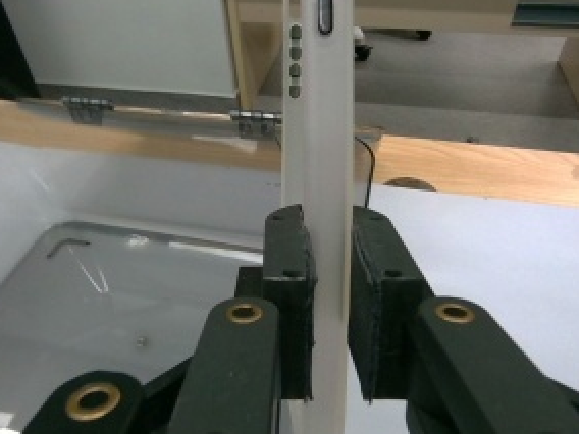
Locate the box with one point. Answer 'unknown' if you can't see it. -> (9, 278)
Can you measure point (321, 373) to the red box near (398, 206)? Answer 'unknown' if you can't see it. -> unknown
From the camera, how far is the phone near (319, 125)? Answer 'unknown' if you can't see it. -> 0.077 m.
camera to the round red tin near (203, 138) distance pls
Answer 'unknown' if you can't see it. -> unknown
